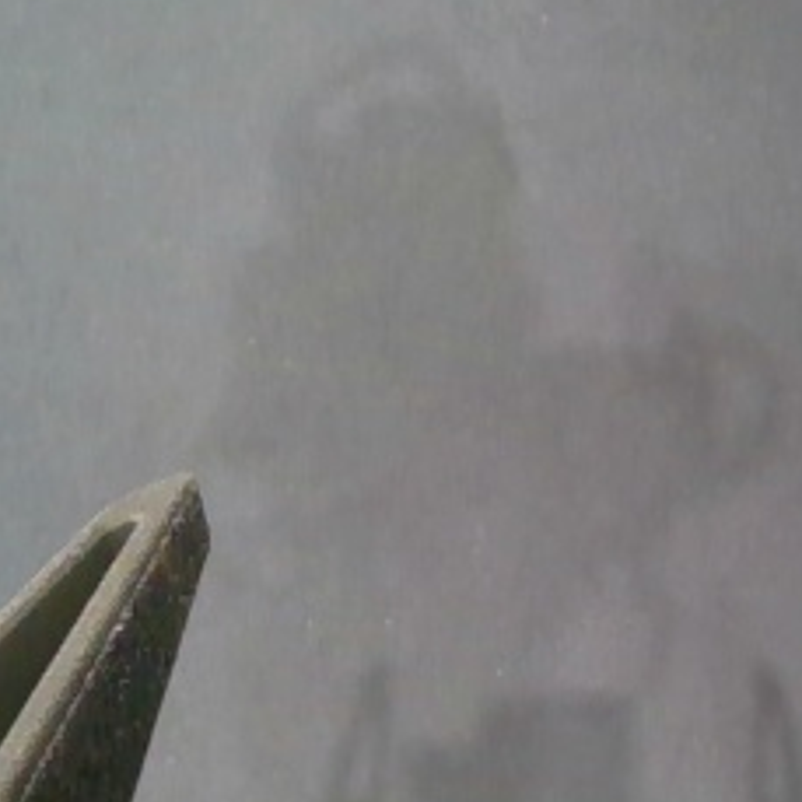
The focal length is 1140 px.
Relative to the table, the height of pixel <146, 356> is zero centimetres.
